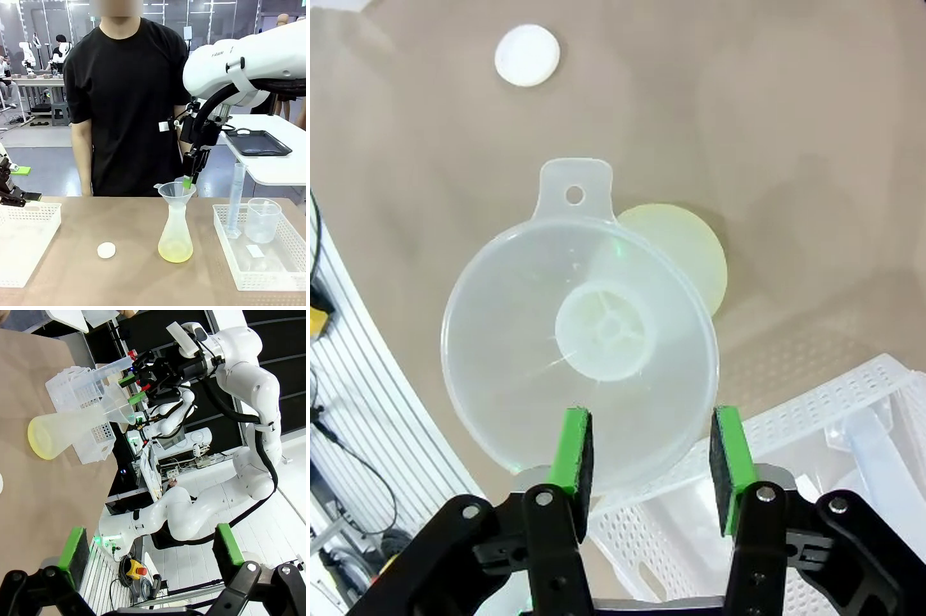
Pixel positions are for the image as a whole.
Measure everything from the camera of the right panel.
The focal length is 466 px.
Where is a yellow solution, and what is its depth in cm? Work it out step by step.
Position in the image: (692, 249)
Edges: (645, 204), (727, 287)
Size in pixels = √((727 − 645)² + (287 − 204)²) = 117 px
Physical size ≈ 8.9 cm
Distance from the camera = focal length × physical size ÷ size in pixels = 466 × 8.9 ÷ 117 = 35.4 cm
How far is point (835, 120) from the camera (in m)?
0.305
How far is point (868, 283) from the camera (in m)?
0.332
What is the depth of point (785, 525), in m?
0.088
